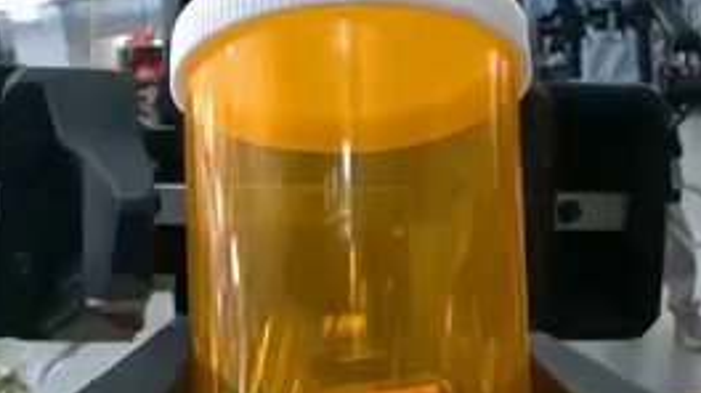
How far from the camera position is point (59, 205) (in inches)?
6.97

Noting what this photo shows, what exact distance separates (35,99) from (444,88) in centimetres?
11.3

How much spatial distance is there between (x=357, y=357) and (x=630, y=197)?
0.475ft

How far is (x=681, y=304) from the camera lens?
3.101 meters

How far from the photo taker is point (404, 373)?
8.6 centimetres

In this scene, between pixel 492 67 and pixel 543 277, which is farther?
pixel 543 277

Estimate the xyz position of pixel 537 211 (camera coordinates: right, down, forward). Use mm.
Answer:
(41, 3, 196)

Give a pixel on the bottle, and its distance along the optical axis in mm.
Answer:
(357, 285), 87 mm

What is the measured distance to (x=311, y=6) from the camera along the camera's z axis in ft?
0.305

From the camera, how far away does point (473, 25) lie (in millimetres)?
96

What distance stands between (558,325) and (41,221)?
123 mm

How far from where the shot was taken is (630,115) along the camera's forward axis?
21.5 centimetres

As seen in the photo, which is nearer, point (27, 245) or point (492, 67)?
point (492, 67)

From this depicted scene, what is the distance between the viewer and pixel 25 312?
17.8 centimetres

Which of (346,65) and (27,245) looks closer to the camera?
(346,65)

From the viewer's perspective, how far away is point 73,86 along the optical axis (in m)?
0.175

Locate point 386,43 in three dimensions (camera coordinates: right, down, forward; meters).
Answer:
(0.004, -0.016, 0.093)

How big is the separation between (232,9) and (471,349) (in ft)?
0.147
